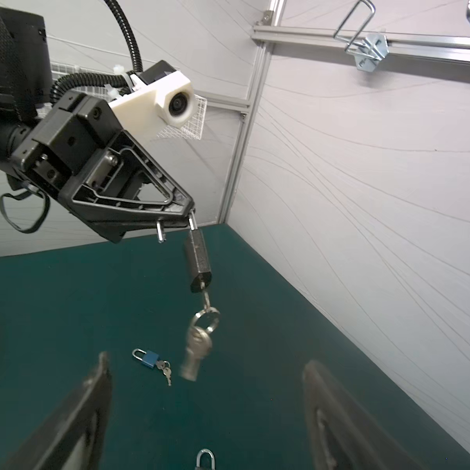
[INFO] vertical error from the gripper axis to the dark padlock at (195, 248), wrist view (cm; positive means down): -0.4
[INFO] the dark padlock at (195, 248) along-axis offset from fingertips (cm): 7.6
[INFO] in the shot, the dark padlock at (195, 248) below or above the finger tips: above
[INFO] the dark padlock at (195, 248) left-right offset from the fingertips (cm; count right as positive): -0.6
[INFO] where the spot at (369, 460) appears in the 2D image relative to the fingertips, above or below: below
